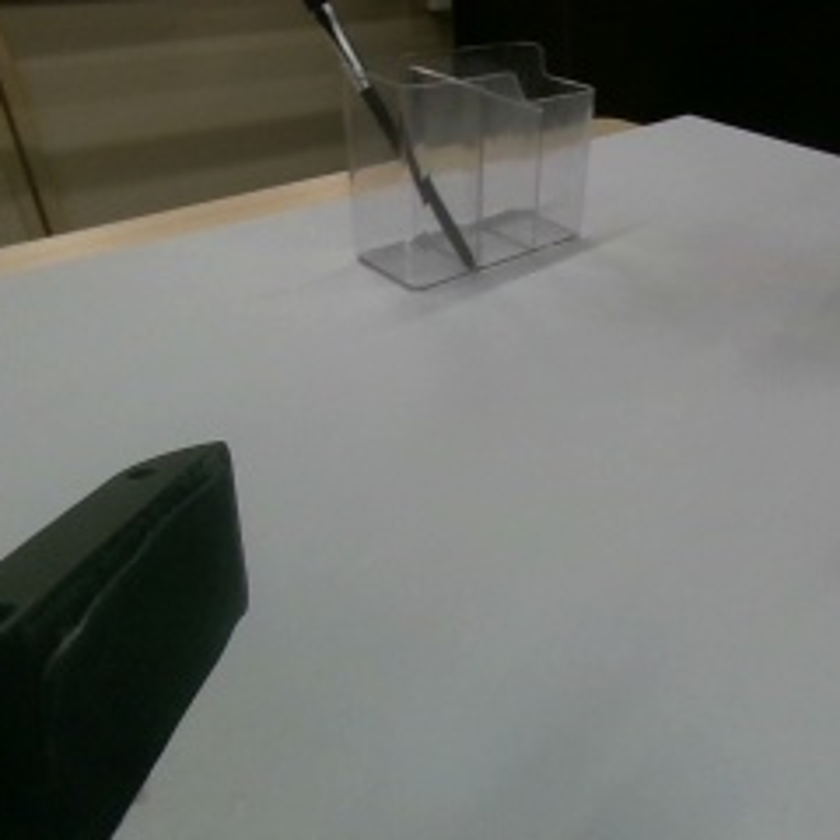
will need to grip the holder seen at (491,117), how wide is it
13.1 centimeters

